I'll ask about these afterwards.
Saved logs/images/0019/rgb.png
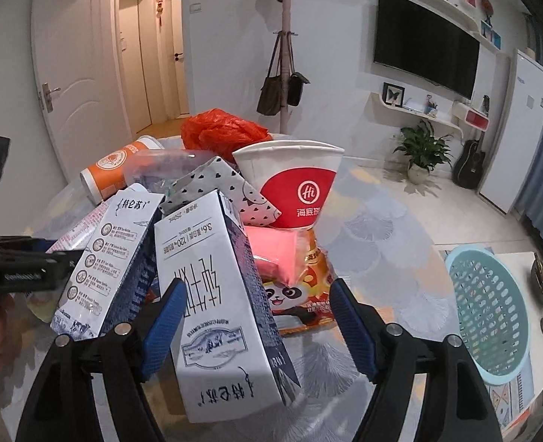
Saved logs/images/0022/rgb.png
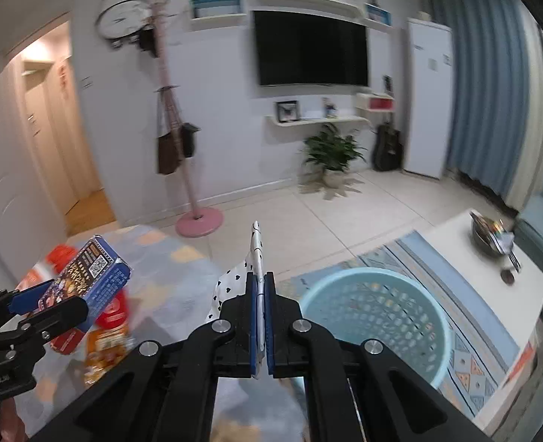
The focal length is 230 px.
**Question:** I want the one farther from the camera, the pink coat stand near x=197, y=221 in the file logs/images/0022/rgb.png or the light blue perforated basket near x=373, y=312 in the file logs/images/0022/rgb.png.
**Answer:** the pink coat stand

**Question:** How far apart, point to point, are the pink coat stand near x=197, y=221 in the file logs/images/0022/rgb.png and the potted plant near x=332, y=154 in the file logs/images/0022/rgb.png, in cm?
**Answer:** 116.3 centimetres

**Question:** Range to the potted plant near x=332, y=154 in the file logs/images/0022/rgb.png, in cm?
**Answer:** 174.5 centimetres

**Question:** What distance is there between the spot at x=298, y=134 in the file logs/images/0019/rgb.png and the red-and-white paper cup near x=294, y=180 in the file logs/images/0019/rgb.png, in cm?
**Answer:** 163.7 centimetres

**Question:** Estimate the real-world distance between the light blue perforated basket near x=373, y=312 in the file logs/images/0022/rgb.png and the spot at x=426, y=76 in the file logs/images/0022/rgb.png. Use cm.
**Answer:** 228.9 centimetres

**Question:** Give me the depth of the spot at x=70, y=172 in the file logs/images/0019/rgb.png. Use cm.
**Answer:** 108.6 centimetres

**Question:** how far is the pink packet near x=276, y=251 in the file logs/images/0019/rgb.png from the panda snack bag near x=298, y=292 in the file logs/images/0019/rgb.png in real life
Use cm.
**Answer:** 3.3 centimetres

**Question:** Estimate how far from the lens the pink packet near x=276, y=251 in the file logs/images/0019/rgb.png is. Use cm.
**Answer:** 16.3 centimetres

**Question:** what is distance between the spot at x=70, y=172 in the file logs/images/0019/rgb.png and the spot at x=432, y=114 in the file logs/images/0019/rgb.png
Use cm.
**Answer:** 276.5 centimetres

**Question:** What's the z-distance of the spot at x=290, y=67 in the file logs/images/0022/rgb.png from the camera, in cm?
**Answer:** 144.6 centimetres

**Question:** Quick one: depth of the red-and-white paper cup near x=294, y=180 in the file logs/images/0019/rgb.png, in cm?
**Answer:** 18.4 centimetres

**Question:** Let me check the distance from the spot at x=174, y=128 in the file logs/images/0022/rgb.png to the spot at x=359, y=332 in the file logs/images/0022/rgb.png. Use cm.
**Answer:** 137.2 centimetres

